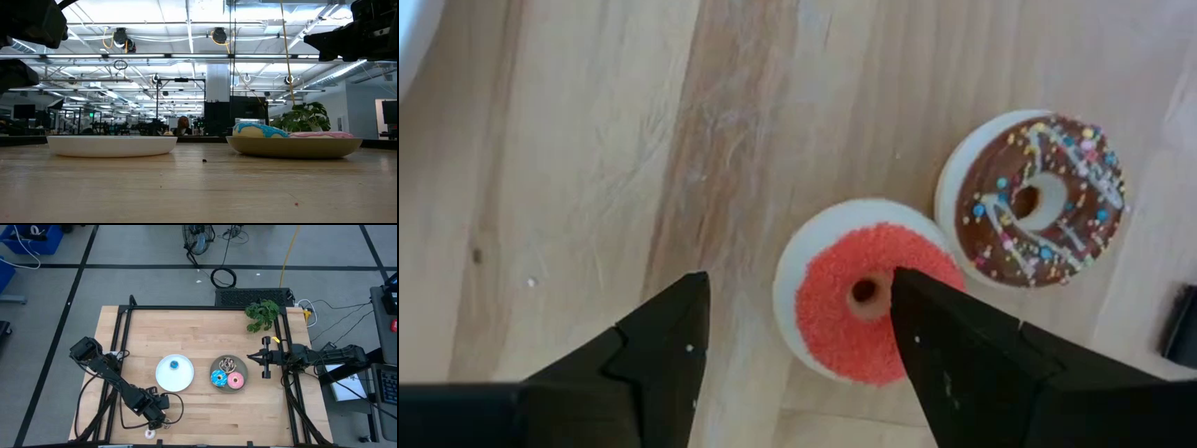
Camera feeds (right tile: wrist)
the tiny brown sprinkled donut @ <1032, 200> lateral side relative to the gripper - Right
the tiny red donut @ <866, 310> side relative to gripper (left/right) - Right
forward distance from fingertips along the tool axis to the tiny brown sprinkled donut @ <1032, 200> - 2.1 centimeters
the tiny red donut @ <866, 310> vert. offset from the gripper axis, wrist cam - 1.0 centimeters down
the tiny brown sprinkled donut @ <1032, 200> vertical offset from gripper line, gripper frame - 1.3 centimeters up
